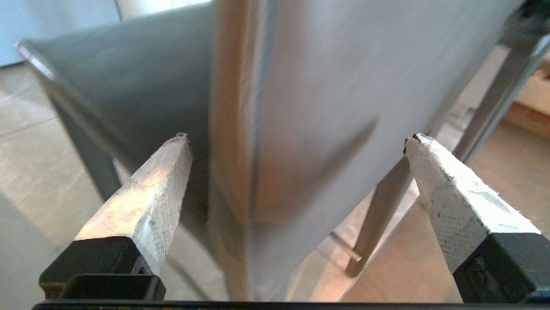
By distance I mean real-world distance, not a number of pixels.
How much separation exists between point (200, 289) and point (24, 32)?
4.596ft

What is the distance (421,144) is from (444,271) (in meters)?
0.843

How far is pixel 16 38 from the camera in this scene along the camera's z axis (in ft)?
4.038

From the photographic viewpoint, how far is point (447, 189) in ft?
0.320

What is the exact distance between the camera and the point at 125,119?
0.832 feet

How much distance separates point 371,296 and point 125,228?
2.519 ft

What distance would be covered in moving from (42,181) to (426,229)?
4.003 ft

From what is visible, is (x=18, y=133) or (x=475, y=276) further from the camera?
(x=18, y=133)

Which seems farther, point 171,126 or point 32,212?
point 32,212

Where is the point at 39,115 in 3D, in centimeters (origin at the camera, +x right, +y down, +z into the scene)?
(-94.2, -17.4, 110.2)

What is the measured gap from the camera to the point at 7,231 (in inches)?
29.06

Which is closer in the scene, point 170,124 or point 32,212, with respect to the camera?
point 170,124

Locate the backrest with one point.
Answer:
(326, 86)

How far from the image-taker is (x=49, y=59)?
1.014ft

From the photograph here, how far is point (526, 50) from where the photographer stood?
535 mm

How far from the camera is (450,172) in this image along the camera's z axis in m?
0.099

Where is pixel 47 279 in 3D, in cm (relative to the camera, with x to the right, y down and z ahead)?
(-5.4, 2.9, 6.6)

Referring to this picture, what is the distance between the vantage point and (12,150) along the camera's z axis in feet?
3.147
